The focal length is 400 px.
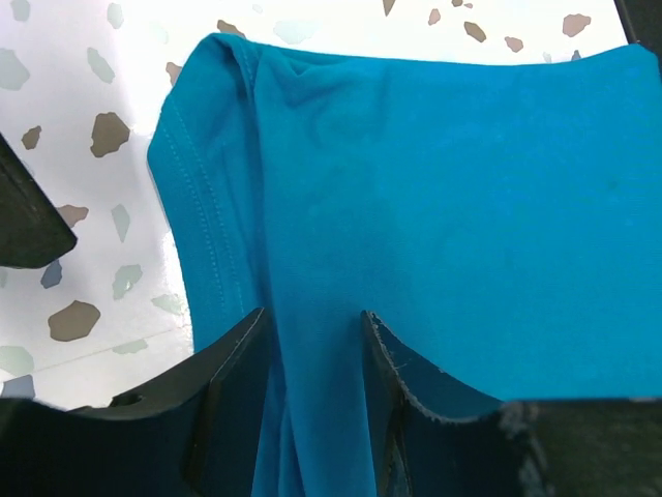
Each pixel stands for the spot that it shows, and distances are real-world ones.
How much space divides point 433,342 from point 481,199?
62mm

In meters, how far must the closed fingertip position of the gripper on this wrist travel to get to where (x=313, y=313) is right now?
0.003

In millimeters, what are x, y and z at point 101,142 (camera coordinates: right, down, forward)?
(-98, -46, 167)

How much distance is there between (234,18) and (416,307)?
15.2cm

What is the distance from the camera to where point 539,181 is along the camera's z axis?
6.70 inches

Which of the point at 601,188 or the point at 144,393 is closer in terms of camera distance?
the point at 144,393

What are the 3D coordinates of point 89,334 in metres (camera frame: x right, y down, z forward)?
(-0.098, 0.033, 0.158)

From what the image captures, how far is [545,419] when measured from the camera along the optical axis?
3.3cm

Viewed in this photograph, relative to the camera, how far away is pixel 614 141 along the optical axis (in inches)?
6.94

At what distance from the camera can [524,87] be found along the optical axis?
179 mm

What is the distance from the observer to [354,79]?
164 millimetres

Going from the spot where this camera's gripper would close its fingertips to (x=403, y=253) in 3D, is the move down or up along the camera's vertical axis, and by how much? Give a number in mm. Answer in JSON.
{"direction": "up", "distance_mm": 24}

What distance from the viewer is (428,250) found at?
0.159 meters

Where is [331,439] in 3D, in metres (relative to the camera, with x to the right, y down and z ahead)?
(-0.002, 0.070, 0.150)

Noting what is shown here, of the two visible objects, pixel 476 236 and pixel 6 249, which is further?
pixel 476 236

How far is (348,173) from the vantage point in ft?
0.520

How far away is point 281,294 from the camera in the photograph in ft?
0.497

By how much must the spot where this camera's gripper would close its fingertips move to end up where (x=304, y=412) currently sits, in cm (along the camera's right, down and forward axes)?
(-0.4, 3.6, 0.2)

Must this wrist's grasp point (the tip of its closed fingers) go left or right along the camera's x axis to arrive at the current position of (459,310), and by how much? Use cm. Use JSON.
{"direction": "right", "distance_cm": 5.6}

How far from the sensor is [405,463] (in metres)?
0.062

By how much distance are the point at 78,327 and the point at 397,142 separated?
148 millimetres

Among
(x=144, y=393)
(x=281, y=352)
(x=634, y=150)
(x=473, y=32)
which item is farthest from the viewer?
(x=473, y=32)

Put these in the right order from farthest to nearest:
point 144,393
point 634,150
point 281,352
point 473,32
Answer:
point 473,32 → point 634,150 → point 281,352 → point 144,393

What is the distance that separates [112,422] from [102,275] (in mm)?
140

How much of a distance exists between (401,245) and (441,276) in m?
0.020

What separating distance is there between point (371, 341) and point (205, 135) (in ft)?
0.358

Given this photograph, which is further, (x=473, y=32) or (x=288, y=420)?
(x=473, y=32)
